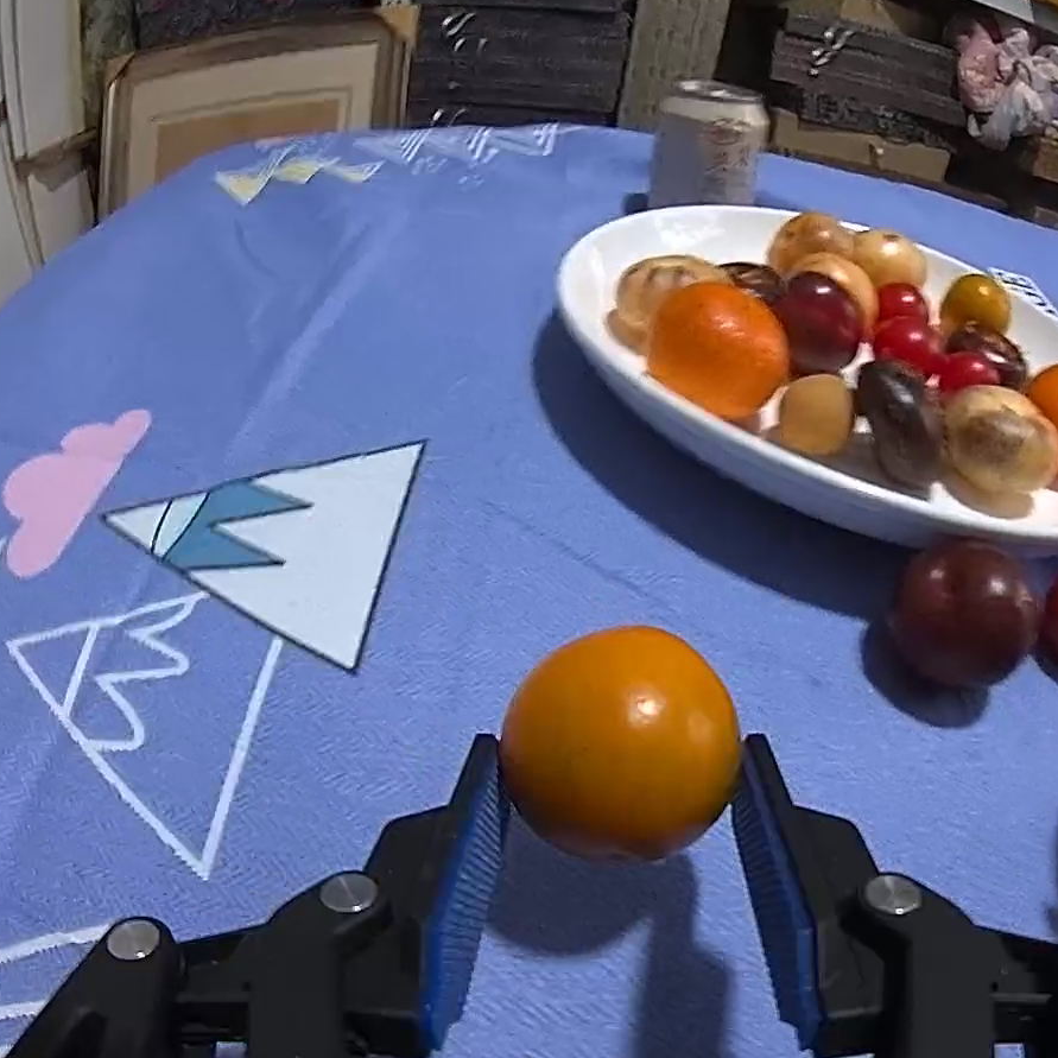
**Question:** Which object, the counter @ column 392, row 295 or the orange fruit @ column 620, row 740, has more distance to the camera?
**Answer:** The counter is the more distant one.

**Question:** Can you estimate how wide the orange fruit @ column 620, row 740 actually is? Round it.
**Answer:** Best guess: 4 cm.

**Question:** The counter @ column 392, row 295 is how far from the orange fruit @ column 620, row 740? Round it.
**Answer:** Straight line: 28 cm.

